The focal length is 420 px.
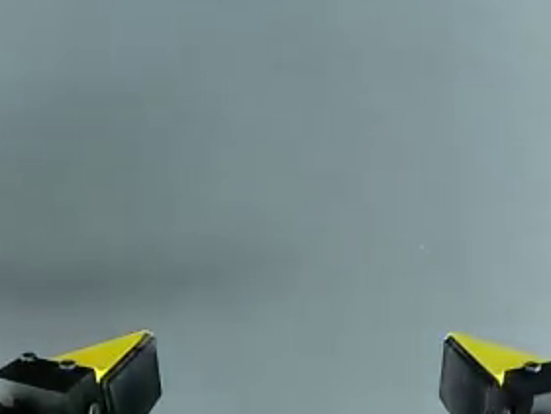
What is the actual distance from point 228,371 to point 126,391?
0.519 feet

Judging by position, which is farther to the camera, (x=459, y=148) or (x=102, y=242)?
(x=459, y=148)

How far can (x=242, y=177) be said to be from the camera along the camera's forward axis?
23.4cm

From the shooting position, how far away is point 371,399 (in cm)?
25.7

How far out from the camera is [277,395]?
0.805ft

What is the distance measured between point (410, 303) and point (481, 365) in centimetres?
17.8

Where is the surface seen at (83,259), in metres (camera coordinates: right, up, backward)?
(-0.111, -0.031, -0.221)

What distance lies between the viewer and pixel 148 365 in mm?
106

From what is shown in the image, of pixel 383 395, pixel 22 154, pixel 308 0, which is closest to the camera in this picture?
pixel 22 154

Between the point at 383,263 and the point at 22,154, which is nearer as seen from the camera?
the point at 22,154

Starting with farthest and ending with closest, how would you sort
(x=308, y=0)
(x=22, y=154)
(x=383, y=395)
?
1. (x=383, y=395)
2. (x=308, y=0)
3. (x=22, y=154)

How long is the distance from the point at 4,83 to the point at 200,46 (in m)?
0.125

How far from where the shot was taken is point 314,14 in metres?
0.235

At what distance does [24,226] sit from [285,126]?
0.545 feet

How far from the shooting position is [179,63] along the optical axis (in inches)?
8.80

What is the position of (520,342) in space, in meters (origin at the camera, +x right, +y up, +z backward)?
(0.194, -0.110, -0.278)

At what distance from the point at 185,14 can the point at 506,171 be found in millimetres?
241

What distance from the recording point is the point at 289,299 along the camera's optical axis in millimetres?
243

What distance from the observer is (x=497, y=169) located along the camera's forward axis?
0.263 m

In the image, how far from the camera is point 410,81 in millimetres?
248

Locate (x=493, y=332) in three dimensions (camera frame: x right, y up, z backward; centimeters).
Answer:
(16.2, -9.6, -27.2)

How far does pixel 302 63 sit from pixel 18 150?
17.8 centimetres

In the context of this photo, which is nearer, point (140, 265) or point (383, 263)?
point (140, 265)
